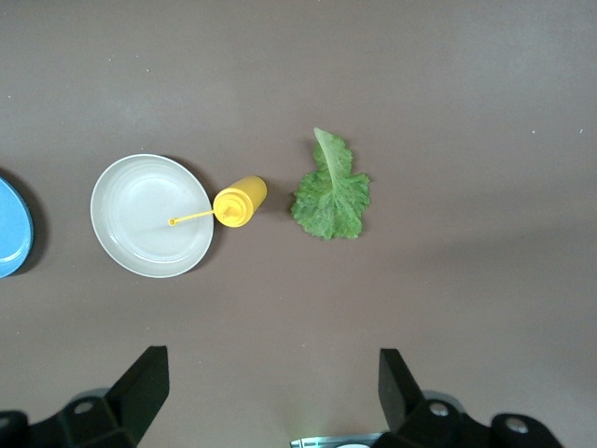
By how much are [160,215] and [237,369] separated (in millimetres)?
303

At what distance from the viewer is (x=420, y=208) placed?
1.807 ft

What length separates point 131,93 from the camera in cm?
54.0

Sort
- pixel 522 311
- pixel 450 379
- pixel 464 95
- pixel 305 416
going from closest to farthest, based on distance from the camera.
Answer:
1. pixel 464 95
2. pixel 522 311
3. pixel 450 379
4. pixel 305 416

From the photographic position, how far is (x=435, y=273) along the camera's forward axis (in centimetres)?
57.4

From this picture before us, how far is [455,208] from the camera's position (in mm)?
547

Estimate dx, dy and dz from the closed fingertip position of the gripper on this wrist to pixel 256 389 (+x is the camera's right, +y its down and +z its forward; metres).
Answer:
(-0.069, 0.239, 0.490)

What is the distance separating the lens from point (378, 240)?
568mm

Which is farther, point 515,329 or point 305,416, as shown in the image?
point 305,416

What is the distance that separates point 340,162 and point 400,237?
154 millimetres

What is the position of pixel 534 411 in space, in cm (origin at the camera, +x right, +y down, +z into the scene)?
(40.8, 32.4, 62.3)

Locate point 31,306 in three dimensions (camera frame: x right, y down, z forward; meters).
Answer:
(-0.486, 0.146, 0.645)

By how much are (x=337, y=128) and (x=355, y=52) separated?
0.347 ft

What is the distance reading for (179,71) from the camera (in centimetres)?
52.7

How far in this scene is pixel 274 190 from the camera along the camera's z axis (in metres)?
0.561

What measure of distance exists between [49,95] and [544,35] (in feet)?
2.359

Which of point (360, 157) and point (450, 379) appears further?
point (450, 379)

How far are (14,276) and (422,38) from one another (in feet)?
2.528

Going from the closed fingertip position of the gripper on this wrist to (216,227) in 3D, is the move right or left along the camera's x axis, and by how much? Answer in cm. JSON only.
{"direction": "left", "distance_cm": 12.4}

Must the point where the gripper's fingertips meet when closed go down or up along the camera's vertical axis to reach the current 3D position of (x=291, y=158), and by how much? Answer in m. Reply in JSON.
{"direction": "up", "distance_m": 0.162}

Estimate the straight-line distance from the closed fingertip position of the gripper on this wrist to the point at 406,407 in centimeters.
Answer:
6.7

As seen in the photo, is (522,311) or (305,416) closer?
(522,311)

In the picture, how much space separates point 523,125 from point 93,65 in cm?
63.5

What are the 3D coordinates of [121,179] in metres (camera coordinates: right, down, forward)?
(-0.281, -0.072, 0.563)

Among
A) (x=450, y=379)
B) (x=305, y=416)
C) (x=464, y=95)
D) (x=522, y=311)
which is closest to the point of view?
(x=464, y=95)

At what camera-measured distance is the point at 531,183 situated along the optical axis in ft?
1.737

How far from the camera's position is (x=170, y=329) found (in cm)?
63.5
